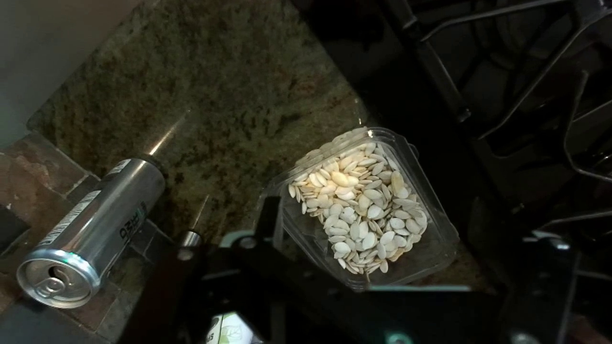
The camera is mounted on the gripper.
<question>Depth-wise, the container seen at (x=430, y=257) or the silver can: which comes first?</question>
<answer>the silver can</answer>
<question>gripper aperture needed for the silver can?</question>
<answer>5.9 centimetres</answer>
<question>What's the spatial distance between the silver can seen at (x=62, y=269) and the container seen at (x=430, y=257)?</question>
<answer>34.0 centimetres</answer>
